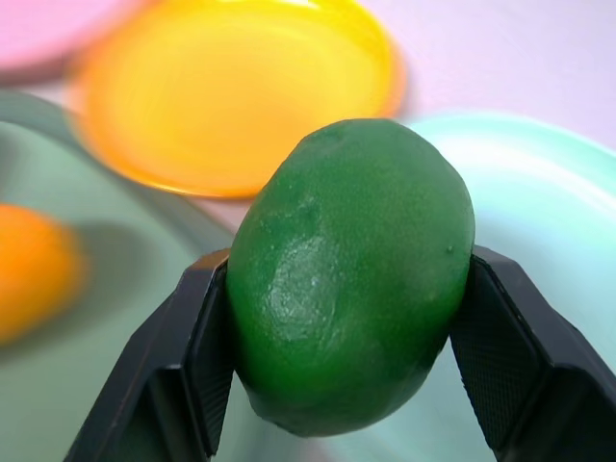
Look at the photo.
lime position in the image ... (350,273)
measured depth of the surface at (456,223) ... 7.9cm
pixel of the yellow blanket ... Not in this picture
